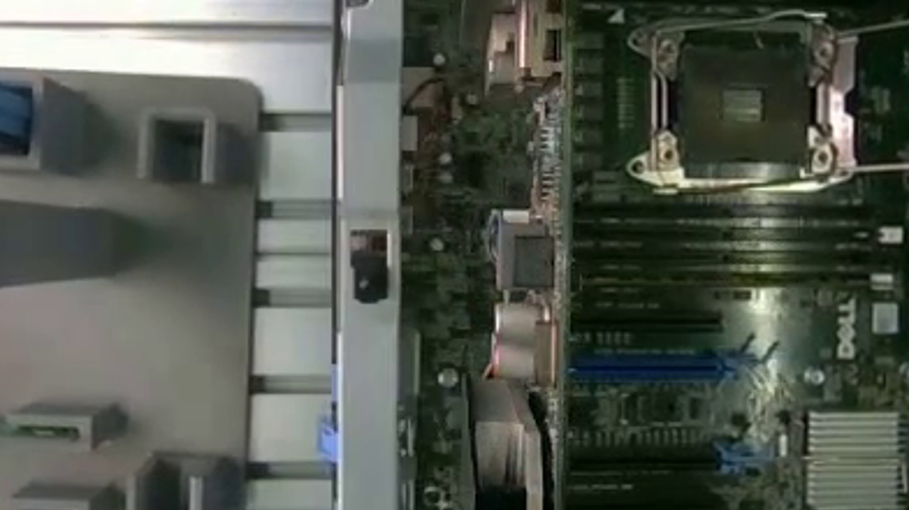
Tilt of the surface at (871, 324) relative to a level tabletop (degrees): 0
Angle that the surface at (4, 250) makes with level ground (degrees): 83
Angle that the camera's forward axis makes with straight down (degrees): 1
